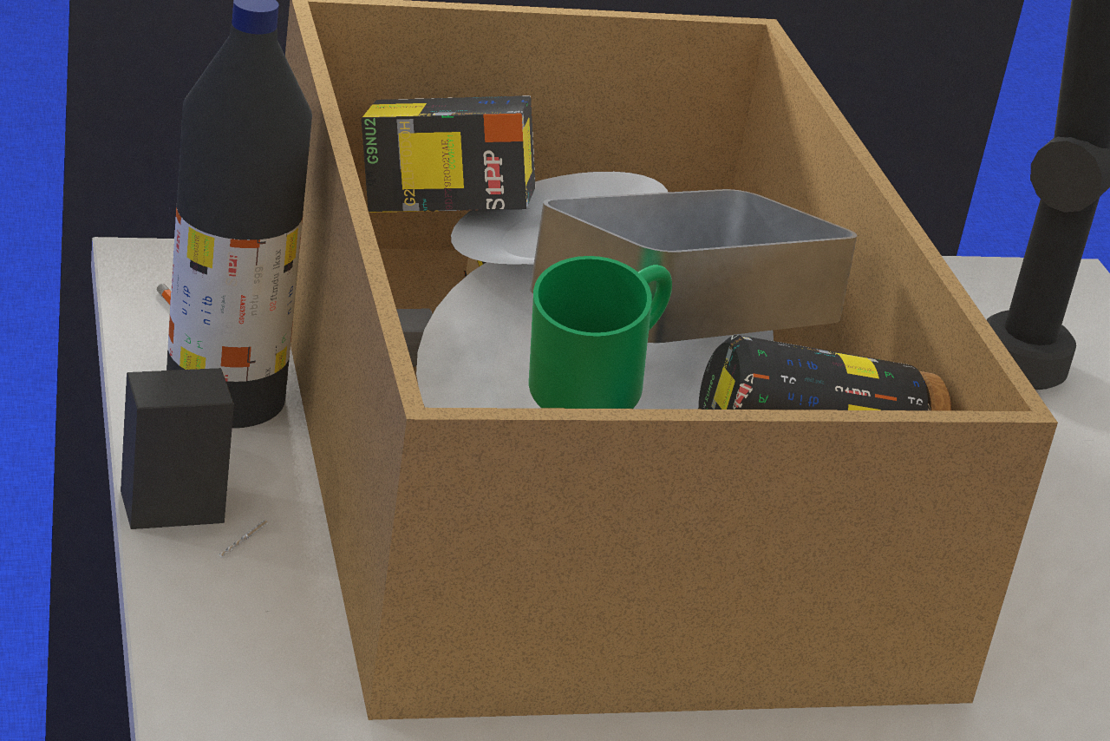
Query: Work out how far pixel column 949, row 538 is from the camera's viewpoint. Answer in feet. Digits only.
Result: 4.6
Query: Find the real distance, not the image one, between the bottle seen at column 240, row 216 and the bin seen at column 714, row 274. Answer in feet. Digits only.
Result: 1.1
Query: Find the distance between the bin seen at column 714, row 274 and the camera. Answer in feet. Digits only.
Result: 5.0
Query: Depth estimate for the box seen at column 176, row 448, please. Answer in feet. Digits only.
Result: 4.9
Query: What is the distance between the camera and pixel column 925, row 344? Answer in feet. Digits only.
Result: 5.0
